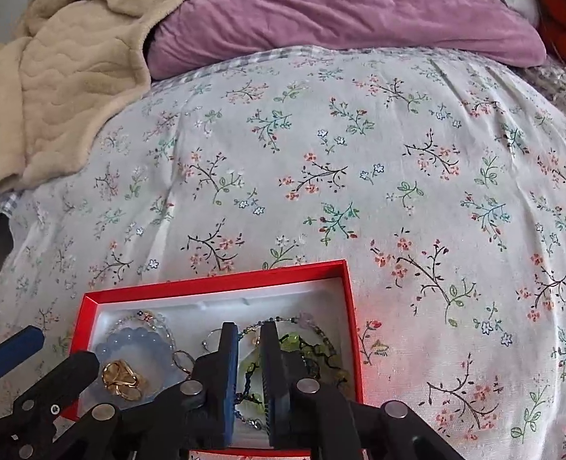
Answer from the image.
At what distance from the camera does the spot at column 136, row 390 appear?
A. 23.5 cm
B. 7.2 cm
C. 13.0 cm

C

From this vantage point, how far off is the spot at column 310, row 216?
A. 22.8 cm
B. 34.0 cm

A

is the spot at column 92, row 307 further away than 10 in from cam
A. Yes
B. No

B

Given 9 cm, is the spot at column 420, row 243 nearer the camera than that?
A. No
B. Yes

A

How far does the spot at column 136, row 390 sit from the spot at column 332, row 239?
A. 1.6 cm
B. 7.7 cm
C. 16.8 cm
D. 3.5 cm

C

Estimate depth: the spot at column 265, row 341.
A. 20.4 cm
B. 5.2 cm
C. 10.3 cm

C

